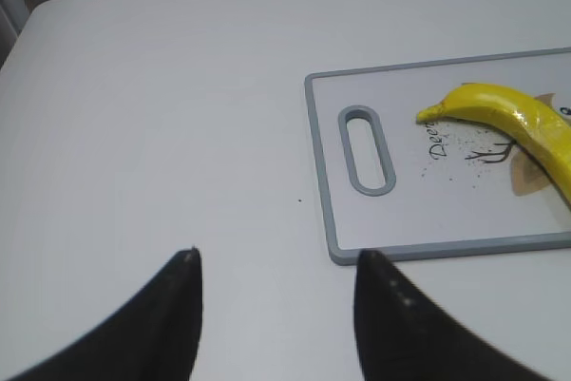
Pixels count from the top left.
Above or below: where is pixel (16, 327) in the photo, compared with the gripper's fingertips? Pixel (16, 327) appears below the gripper's fingertips in the photo.
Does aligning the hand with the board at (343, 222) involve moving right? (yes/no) Yes
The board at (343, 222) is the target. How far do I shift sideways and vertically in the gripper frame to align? You'd move 0.058 m to the right and 0.112 m down.
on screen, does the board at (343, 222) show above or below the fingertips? In the picture, the board at (343, 222) is above the fingertips.
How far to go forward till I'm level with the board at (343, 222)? The board at (343, 222) is 0.246 m ahead.
